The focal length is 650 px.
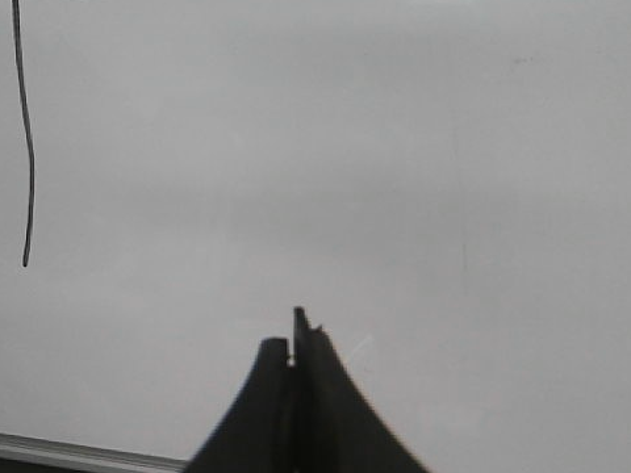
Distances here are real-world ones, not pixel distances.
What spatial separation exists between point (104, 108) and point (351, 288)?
0.16m

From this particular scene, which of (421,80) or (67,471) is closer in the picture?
(421,80)

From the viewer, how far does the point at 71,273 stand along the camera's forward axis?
38.1 centimetres

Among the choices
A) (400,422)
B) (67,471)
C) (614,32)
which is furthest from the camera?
(67,471)

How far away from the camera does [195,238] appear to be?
354mm

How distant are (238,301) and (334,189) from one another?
86mm

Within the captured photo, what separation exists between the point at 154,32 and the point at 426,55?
13.7 cm

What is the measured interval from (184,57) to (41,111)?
0.307 feet

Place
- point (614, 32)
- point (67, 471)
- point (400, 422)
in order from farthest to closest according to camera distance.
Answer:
point (67, 471)
point (400, 422)
point (614, 32)

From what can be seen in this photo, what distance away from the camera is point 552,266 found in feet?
1.03

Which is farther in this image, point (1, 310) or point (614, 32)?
point (1, 310)

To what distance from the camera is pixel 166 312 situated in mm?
373

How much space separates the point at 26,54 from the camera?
34.6 centimetres

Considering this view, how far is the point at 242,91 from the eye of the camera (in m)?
0.32

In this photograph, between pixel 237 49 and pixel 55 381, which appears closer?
pixel 237 49

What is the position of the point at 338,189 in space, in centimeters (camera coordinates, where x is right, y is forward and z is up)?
(1.2, 32.7, 2.4)

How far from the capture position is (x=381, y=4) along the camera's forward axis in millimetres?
298

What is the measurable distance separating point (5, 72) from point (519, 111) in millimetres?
273

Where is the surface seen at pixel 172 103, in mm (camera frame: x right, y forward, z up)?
(-75, 333, 70)

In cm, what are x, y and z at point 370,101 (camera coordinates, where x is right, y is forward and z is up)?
(2.6, 31.1, 6.5)

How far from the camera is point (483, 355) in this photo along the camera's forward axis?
33.8 centimetres

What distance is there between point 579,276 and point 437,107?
0.10m

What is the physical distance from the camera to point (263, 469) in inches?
2.93
